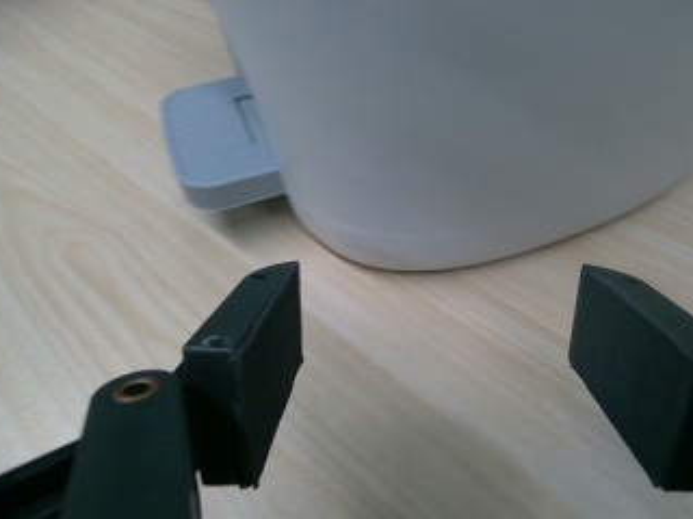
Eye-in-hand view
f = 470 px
[INFO] closest between the spot at (217, 446) and the spot at (308, 271): spot at (217, 446)
[INFO] measured depth of the spot at (548, 459) (centimeters): 11.6
[INFO] the spot at (7, 331) camera depth (centimeters): 16.2
[INFO] the spot at (252, 474) range from camera (centimeters): 7.0
[INFO] estimated 3D distance, the spot at (217, 446) to the spot at (252, 321) (centimeters): 1.8
[INFO] the spot at (263, 78) camera depth (centimeters): 12.2
